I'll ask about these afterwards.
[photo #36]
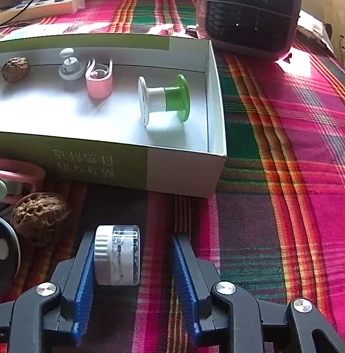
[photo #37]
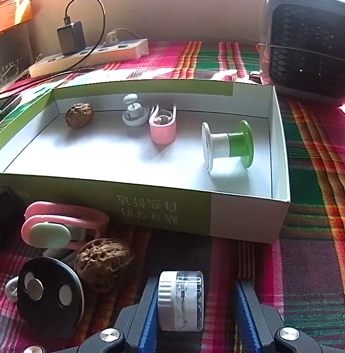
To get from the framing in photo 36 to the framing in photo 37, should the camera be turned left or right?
Left.

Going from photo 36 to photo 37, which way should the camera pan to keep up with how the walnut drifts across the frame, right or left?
Right.

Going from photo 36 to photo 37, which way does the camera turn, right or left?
Left.

